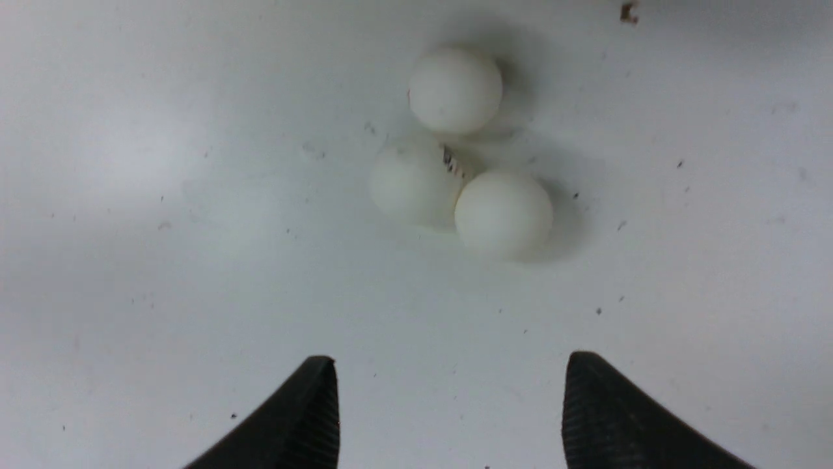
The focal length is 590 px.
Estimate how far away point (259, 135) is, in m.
0.28
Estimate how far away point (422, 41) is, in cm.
27.1
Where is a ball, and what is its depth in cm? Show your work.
Pixel: (455, 85)
Opposite edges: (409, 90), (502, 90)
Apparent size = 502 − 409 = 93 px
Actual size ≈ 3.8 cm
Distance from the camera = focal length × actual size ÷ apparent size = 590 × 3.8 ÷ 93 = 24.1 cm
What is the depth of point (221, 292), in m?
0.28
